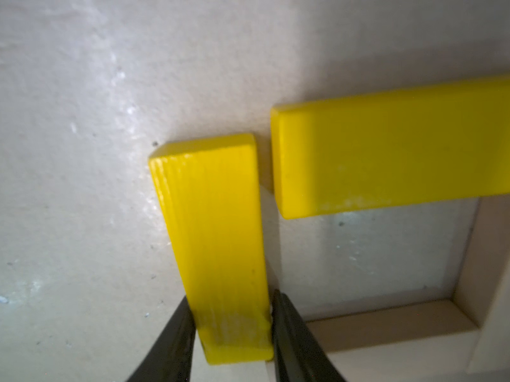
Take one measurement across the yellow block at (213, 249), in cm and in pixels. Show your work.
Physical span: about 2.9 cm
Edges: (174, 253), (262, 246)
Apparent span = sqrt((262 - 174)^2 + (253 - 246)^2) = 88 px
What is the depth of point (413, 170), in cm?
6.2
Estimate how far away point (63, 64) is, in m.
0.061
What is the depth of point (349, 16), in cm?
5.8
